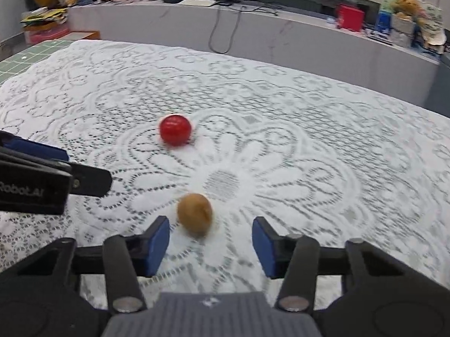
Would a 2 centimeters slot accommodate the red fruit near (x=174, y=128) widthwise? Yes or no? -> No.
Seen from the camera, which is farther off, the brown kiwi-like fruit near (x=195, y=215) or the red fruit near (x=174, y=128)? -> red fruit
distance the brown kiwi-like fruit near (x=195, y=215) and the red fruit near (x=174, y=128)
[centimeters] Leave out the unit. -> 10.8
